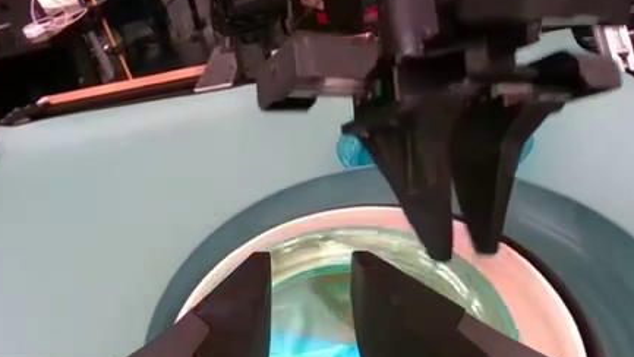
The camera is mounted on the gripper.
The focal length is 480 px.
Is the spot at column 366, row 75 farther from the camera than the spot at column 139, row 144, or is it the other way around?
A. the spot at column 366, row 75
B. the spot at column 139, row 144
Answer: B
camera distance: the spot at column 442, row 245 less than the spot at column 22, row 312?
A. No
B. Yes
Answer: B
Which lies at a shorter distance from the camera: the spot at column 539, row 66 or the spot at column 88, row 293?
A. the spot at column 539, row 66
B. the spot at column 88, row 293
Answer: A
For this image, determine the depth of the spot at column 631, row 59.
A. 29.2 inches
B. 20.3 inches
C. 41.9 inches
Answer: B
